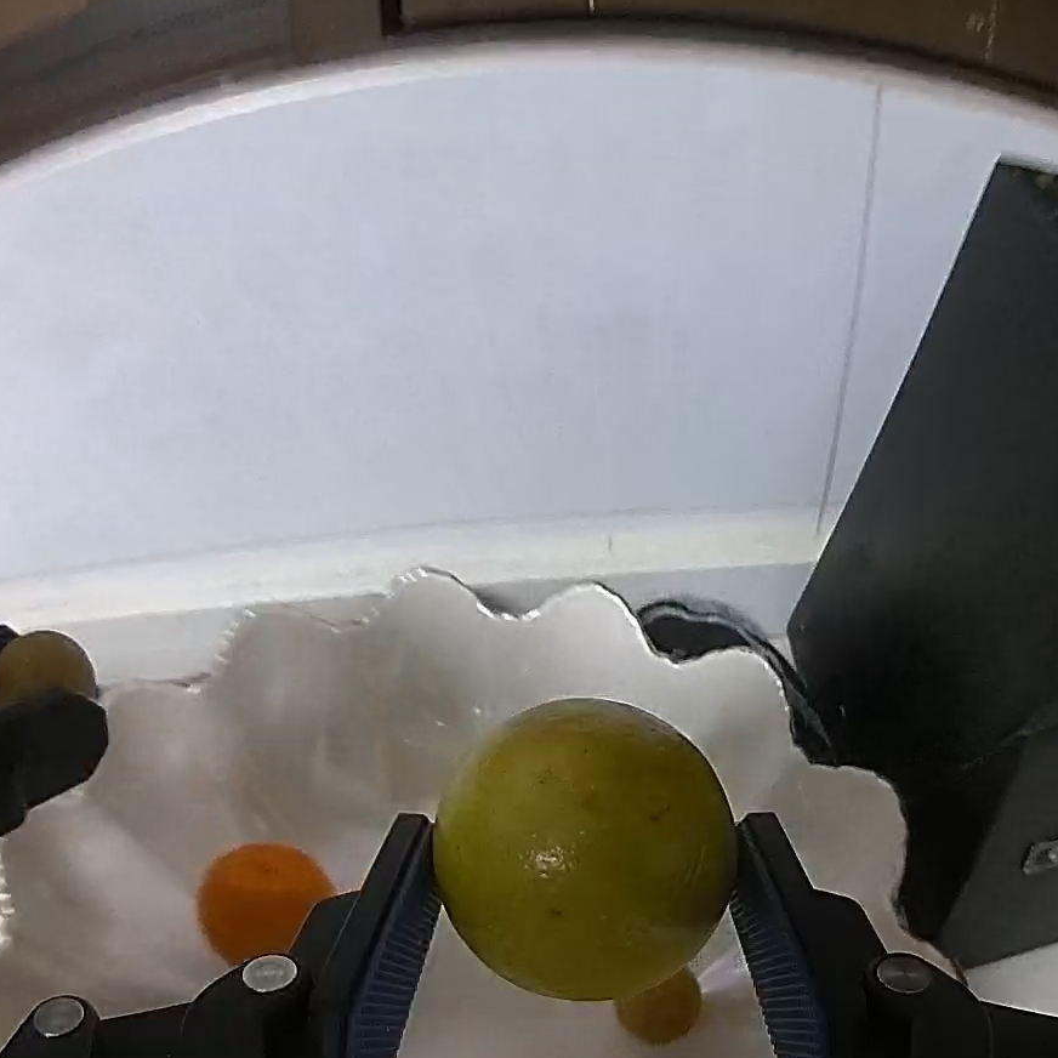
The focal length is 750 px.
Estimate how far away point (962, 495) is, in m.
0.17
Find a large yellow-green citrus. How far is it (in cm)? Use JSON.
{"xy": [584, 842], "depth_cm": 9.6}
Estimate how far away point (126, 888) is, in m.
0.21
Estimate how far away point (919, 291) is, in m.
0.25
